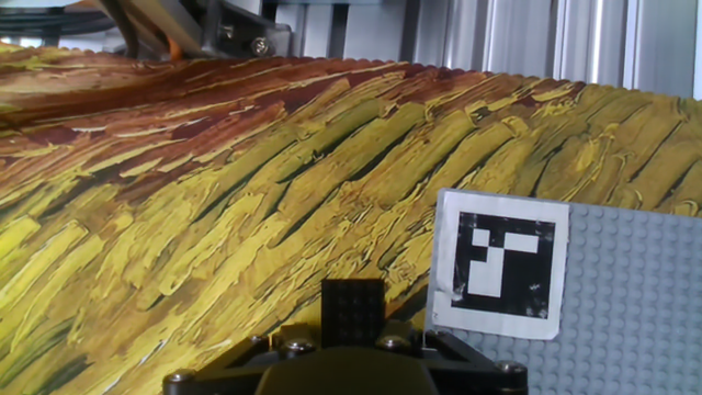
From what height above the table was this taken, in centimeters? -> 26.5
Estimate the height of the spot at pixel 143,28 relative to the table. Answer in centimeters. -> 5.3
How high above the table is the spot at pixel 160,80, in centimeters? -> 2.0
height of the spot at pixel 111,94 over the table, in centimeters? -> 1.6
